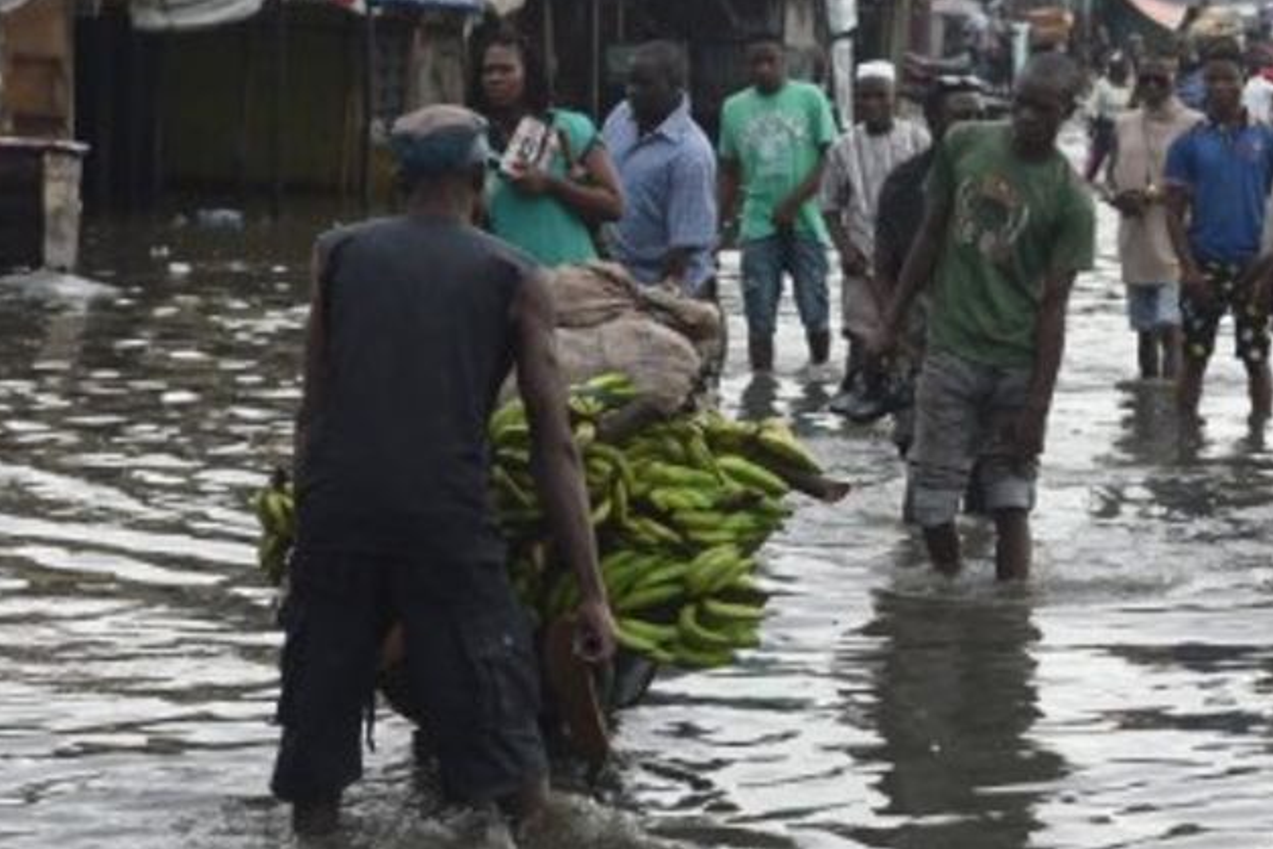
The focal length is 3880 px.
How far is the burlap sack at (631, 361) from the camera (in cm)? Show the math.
Endpoints: (556, 338), (704, 377)
True span ≈ 34.0 cm
Span in the image = √((704 − 556)² + (377 − 338)²) = 153 px
Depth = focal length × true span ÷ span in the image = 3880 × 34.0 ÷ 153 = 862.2 cm
